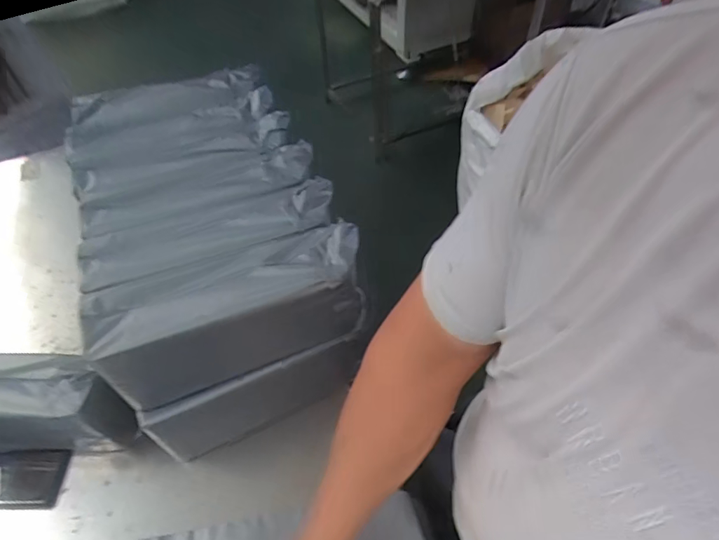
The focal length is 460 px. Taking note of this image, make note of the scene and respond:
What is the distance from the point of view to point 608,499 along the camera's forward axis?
9.14 inches

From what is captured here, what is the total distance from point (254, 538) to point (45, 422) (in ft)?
1.004

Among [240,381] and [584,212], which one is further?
[240,381]

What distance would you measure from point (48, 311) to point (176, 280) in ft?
1.631

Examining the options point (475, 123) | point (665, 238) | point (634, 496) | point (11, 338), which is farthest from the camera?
point (475, 123)

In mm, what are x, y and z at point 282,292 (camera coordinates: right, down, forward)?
(-88, 26, 517)

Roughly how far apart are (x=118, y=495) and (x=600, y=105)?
734mm

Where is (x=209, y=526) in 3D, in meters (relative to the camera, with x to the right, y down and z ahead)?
(-0.198, 0.337, 0.601)

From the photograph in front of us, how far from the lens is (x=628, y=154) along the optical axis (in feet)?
0.721

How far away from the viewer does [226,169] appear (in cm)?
64.5

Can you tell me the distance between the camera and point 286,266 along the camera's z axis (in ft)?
1.757

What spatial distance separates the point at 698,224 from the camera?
0.189 meters

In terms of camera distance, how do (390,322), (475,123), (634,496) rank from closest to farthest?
(634,496) < (390,322) < (475,123)

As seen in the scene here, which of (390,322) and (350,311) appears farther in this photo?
(350,311)

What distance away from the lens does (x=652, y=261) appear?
0.203m

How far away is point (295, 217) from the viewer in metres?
0.583

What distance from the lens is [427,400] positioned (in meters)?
0.434

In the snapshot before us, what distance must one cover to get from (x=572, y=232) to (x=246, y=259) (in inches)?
15.43

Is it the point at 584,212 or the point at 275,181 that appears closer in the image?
the point at 584,212

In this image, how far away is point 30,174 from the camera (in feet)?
3.778

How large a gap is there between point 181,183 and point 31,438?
41.2 cm

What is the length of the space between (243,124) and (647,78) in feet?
2.112

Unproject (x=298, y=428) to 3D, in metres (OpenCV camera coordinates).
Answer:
(-0.089, 0.233, 0.671)
